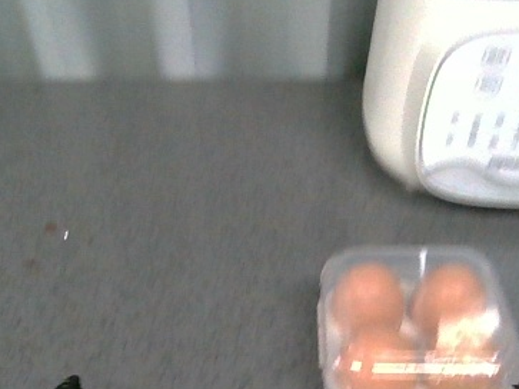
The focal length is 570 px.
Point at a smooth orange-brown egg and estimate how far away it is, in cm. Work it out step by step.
Pixel: (365, 298)
Edge pixels: (331, 299), (402, 295)
Apparent size = sqrt((402 - 331)^2 + (299 - 295)^2) = 71 px
Actual size: about 4.0 cm
Distance = focal length * actual size / apparent size = 570 * 4.0 / 71 = 32.1 cm
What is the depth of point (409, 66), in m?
0.399
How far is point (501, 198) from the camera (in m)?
0.437
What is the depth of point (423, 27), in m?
0.379
